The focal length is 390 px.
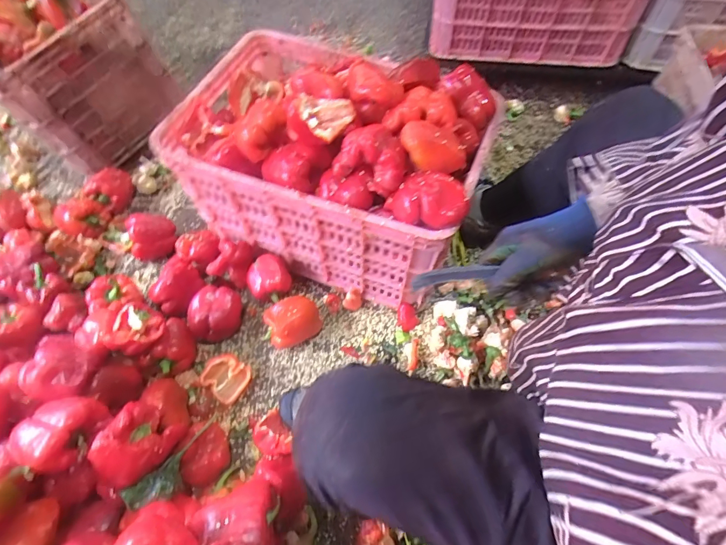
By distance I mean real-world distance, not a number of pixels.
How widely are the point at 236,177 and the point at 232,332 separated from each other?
321mm

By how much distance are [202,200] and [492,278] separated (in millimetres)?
554

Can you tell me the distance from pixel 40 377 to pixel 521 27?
1380 millimetres

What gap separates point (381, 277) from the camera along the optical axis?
2.423ft

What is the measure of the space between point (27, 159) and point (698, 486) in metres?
1.460

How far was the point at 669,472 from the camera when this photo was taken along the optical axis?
16.3cm

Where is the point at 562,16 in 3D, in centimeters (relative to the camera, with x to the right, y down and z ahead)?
(55.0, -70.7, 106.8)

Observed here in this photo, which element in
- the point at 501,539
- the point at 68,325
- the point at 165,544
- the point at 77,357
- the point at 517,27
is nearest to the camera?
the point at 501,539

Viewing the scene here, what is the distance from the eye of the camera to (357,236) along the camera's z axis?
0.636 m

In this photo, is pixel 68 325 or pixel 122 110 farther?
pixel 122 110

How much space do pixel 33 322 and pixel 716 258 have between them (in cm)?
97.1

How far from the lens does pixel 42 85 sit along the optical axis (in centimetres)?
79.4

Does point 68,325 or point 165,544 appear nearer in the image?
point 165,544

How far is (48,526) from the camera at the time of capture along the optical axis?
19.31 inches

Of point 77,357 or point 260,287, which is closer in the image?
point 77,357

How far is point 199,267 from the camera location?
2.755ft

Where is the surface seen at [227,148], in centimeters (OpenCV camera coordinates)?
(-22.0, -20.1, 62.7)

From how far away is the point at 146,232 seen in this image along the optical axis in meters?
0.835

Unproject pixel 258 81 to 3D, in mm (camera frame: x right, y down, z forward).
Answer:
(-208, -378, 767)

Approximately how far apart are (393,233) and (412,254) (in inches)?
2.54

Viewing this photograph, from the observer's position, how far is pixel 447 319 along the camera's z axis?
0.762 metres

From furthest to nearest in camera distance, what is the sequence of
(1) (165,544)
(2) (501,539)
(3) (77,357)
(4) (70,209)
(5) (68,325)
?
1. (4) (70,209)
2. (5) (68,325)
3. (3) (77,357)
4. (1) (165,544)
5. (2) (501,539)

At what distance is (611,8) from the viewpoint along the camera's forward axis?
1030 mm
